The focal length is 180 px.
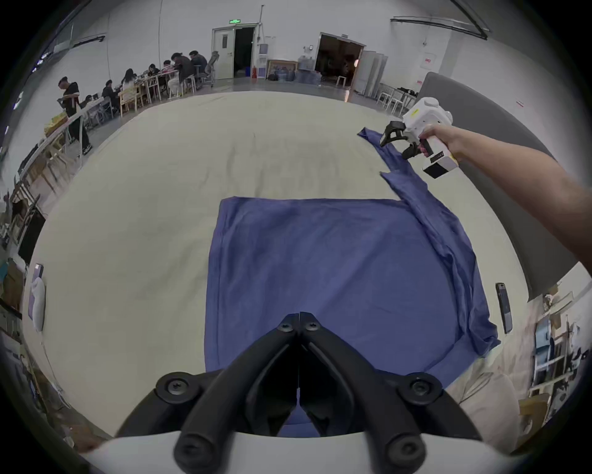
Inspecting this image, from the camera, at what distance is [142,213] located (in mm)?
239

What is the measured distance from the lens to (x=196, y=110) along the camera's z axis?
21.86 inches

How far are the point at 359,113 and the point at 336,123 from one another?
1.214 ft

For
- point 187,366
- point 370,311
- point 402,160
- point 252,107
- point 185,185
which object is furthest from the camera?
point 252,107

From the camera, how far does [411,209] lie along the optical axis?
13.20 inches

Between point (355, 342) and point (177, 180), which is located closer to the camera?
point (355, 342)

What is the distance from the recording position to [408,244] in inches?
10.95

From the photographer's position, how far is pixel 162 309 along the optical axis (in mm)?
168

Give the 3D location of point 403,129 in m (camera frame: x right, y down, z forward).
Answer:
(0.290, -0.293, 0.359)

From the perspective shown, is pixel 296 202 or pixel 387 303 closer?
pixel 387 303

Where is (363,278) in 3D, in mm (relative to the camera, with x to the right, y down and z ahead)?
(95, 58, 230)

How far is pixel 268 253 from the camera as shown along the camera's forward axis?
0.23 meters

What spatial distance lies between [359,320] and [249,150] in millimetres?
406

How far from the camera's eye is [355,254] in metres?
0.25

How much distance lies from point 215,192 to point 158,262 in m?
0.15

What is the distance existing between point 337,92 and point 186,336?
236.65 inches

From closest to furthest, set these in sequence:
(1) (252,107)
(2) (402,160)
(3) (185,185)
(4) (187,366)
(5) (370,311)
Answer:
(4) (187,366) < (5) (370,311) < (3) (185,185) < (2) (402,160) < (1) (252,107)

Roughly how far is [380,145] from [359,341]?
0.55 metres

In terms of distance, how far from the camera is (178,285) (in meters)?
0.19

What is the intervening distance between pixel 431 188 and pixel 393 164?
0.14 m

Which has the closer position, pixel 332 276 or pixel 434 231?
pixel 332 276

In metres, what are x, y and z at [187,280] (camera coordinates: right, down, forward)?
(-0.141, 0.056, 0.195)

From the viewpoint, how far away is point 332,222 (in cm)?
27.9
